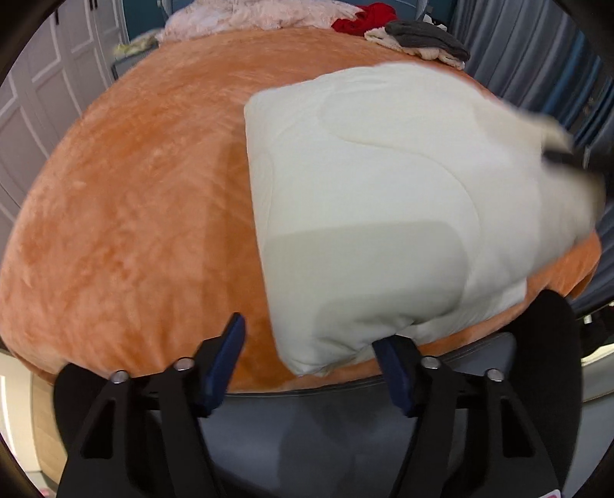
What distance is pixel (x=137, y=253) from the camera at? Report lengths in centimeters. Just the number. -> 19.5
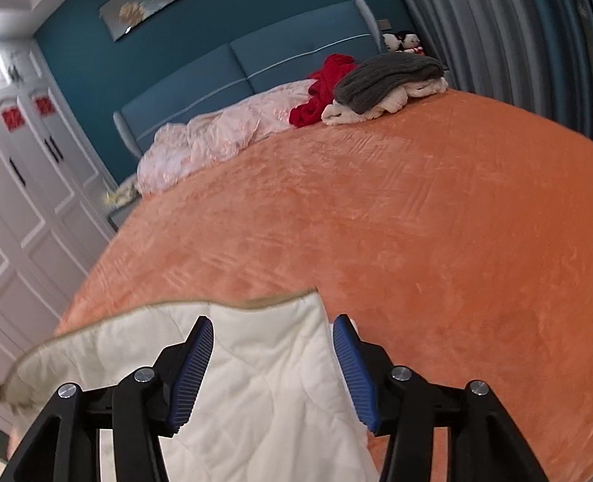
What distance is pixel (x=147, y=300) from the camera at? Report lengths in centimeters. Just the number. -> 57.3
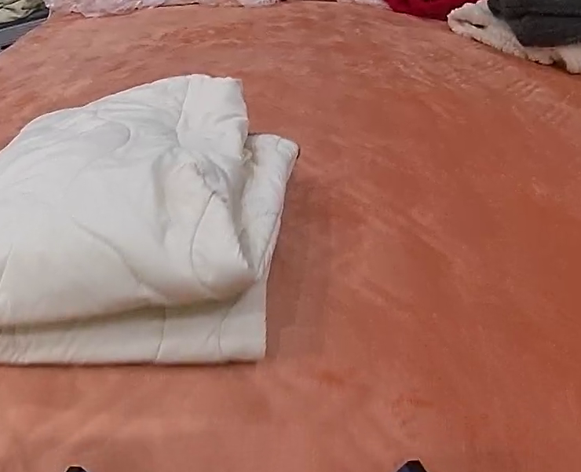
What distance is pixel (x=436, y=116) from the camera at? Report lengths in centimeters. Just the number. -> 61.3
